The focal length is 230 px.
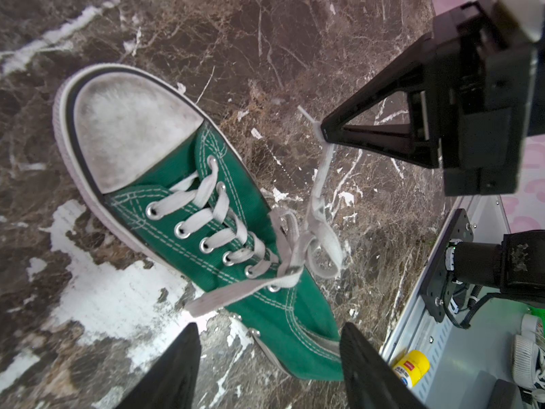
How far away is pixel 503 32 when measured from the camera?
9.8cm

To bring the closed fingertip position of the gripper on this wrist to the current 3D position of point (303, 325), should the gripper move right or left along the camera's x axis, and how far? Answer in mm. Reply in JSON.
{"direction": "right", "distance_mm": 27}

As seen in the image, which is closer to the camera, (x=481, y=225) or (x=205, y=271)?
(x=205, y=271)

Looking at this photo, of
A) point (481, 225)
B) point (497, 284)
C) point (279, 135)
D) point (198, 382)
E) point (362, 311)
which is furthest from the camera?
point (481, 225)

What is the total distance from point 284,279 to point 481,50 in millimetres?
140

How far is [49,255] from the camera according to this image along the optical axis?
12.9 cm

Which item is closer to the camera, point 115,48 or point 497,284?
point 115,48

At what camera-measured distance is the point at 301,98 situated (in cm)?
23.9

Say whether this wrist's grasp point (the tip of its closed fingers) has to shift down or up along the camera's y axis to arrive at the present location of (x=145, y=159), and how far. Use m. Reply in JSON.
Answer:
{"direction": "up", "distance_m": 0.074}

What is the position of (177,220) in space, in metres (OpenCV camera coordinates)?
(-0.055, 0.008, 0.131)

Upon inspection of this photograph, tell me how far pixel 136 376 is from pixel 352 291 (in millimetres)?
220

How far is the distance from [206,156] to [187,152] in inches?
0.46

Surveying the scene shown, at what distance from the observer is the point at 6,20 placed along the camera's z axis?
0.405 ft

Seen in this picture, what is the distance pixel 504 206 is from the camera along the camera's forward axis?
1.993 ft

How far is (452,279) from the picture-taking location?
1.258 feet

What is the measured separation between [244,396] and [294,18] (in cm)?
33.8

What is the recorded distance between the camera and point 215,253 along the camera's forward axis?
0.145 m

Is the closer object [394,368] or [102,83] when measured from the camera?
[102,83]

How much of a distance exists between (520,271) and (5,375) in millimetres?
492

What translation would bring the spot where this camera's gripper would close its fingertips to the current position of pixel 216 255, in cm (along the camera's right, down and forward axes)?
(-3.3, -2.0, 5.1)

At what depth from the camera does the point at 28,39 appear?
0.128 metres

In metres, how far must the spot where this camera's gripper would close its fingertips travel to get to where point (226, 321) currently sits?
0.105

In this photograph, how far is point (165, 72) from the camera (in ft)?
0.550

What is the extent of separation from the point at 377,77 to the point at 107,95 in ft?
0.510

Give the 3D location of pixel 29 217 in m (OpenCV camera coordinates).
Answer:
(-0.137, 0.007, 0.125)

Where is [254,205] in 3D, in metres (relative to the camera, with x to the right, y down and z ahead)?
(-0.014, 0.001, 0.172)

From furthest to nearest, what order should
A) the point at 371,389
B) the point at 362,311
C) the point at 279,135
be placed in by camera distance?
1. the point at 362,311
2. the point at 279,135
3. the point at 371,389
